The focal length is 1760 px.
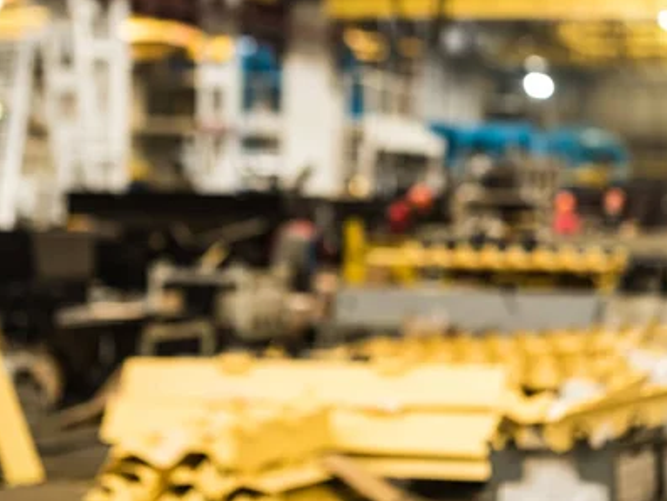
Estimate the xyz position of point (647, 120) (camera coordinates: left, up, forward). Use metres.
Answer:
(-7.97, 3.29, 44.62)

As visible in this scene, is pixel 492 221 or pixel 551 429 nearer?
pixel 551 429

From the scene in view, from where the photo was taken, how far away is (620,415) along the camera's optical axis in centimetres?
803

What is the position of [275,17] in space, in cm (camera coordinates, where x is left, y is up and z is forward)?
(85, 340, 2563)

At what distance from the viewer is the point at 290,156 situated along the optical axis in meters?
25.7

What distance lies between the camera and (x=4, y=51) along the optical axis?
1784cm

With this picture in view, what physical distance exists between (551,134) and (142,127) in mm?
12883

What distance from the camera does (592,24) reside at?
33731mm

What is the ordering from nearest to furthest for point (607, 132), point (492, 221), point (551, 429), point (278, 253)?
point (551, 429), point (278, 253), point (492, 221), point (607, 132)

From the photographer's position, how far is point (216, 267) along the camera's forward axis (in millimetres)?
16605

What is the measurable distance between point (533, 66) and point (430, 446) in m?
29.9

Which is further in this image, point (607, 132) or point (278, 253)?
point (607, 132)

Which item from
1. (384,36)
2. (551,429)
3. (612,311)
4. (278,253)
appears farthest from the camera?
(384,36)

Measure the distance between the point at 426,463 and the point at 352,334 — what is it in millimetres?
5432

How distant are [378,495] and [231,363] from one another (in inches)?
62.0

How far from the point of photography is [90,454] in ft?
36.1

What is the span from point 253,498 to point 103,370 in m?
6.01

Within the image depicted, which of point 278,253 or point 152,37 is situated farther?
point 152,37

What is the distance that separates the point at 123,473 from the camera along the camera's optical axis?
832cm

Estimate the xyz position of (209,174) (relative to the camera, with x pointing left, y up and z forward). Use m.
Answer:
(1.55, 0.95, 22.02)

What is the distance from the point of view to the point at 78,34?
57.7ft

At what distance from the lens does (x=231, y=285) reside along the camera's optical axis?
1591cm

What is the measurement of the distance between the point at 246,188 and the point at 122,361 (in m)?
7.78
